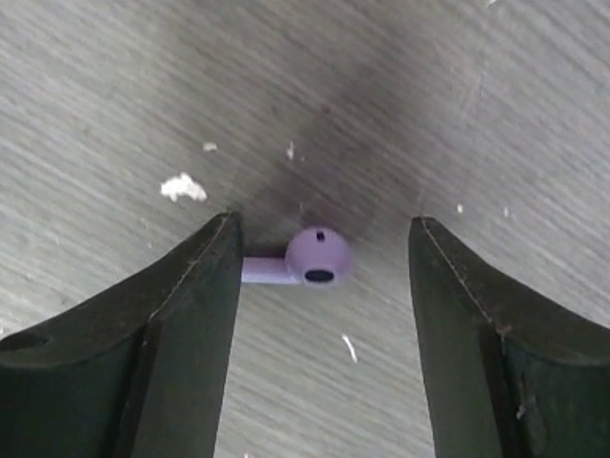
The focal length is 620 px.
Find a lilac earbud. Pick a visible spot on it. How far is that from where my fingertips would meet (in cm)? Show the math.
Where the fingertips would meet: at (324, 228), depth ≈ 14.9 cm
Lilac earbud: at (319, 258), depth ≈ 15.0 cm
Forward = object depth - fingertip depth = 15.0 - 14.9 = 0.1 cm
Right of the fingertips ≈ -0.1 cm
Down from the fingertips ≈ 0.7 cm
Total distance = sqrt(forward^2 + right^2 + down^2) = sqrt(0.1^2 + (-0.1)^2 + 0.7^2) = 0.7 cm
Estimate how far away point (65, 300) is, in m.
0.16
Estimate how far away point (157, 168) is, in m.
0.14
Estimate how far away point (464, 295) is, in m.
0.09
